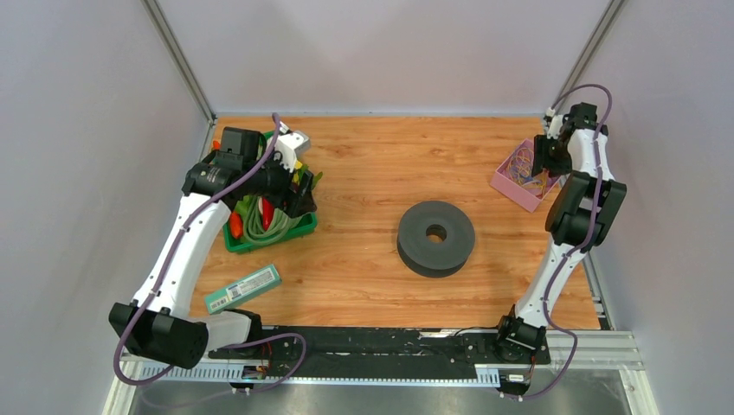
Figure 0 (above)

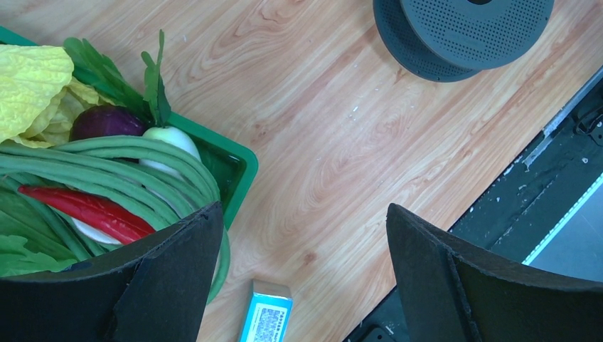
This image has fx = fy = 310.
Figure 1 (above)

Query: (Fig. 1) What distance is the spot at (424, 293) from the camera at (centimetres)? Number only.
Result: 10.1
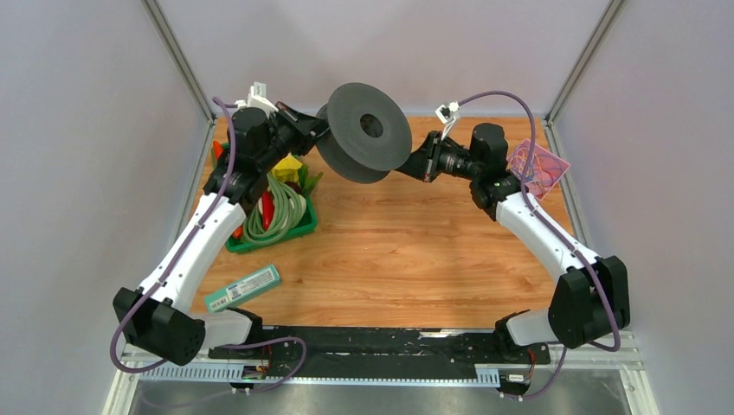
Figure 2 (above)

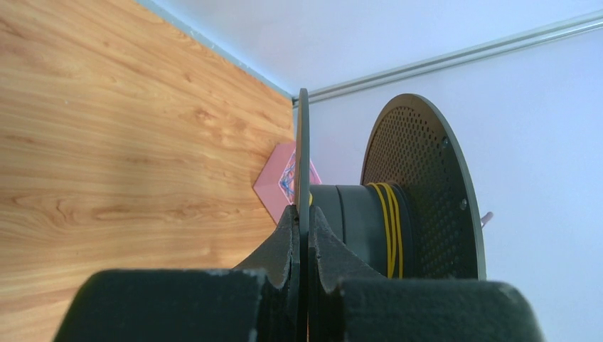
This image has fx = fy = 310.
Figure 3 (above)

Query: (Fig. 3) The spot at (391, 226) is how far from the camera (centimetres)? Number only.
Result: 16.5
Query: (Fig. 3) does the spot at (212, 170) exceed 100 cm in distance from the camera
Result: No
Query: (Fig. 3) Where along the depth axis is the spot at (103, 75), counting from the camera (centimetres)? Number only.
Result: 43.4
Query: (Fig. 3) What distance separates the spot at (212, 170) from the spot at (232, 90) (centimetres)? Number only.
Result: 20.0
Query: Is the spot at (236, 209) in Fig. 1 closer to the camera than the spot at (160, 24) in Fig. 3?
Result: Yes
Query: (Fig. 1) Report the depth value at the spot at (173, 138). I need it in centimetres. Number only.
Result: 29.1
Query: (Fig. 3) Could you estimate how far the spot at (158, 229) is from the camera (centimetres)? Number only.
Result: 47.9
